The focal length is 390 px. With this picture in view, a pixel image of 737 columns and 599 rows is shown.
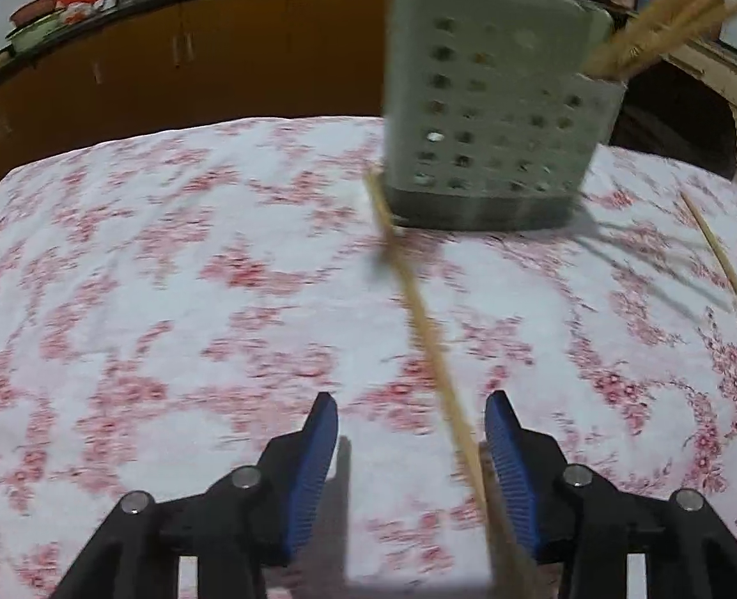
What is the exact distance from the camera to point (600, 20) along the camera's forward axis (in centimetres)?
15.9

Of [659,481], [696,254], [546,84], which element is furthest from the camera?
[696,254]

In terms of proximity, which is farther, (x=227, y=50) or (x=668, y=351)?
(x=227, y=50)

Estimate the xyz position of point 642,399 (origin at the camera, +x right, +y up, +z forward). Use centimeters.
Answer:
(13.0, -4.8, 15.0)

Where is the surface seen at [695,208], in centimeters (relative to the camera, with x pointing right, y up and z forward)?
(31.4, 9.3, 27.6)

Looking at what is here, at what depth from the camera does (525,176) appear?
0.202m

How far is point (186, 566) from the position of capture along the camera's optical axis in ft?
0.353

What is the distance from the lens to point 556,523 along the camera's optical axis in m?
0.063

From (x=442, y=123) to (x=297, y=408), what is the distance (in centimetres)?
14.9

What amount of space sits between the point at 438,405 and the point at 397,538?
0.057 m

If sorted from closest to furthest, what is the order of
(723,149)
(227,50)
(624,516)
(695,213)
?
1. (624,516)
2. (695,213)
3. (723,149)
4. (227,50)

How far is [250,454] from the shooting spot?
139 millimetres

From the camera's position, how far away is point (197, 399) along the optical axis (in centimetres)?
15.4

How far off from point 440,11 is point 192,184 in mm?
207

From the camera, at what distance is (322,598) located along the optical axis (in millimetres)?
104

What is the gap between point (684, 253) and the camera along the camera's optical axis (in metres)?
0.226

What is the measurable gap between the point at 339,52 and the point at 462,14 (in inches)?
48.09

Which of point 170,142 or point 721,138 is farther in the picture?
point 721,138

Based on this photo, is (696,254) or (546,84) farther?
(696,254)

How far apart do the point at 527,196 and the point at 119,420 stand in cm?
24.5

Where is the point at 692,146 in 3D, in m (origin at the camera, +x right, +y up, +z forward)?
(1.007, 0.504, 0.858)

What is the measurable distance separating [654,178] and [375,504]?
0.384 metres

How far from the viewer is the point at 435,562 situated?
0.369 feet
